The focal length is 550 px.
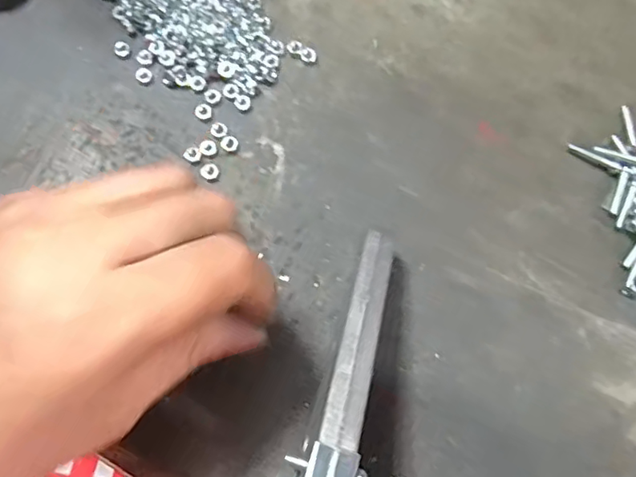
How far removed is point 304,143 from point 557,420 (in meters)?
0.15

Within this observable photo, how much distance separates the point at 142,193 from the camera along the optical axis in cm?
15.0

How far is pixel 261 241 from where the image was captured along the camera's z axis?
0.23m

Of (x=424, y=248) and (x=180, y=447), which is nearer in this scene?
(x=180, y=447)

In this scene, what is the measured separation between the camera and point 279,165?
9.61 inches

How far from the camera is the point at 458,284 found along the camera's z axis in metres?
0.23

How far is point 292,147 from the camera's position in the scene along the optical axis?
0.25m

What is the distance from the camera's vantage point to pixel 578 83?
0.27 meters

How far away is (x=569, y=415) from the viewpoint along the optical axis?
221 millimetres

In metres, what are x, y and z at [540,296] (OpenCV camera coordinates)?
(0.092, 0.024, 0.234)

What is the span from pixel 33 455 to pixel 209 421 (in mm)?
83

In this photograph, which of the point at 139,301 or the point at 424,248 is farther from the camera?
the point at 424,248

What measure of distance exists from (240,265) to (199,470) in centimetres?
10.4

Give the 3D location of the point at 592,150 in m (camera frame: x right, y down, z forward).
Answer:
(0.121, -0.039, 0.252)

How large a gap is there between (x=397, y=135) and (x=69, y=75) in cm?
15.4

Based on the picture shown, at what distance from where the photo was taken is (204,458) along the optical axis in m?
0.21

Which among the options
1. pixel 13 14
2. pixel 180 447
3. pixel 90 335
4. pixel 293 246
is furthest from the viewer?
pixel 13 14

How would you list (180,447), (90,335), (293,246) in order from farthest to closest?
(293,246) > (180,447) > (90,335)

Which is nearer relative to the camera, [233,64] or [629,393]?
[629,393]

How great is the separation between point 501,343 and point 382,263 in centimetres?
6.9

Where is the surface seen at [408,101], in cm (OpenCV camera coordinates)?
(4.1, -6.3, 25.7)

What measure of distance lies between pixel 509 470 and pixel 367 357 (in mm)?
89

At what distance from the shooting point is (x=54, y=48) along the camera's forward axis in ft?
0.84
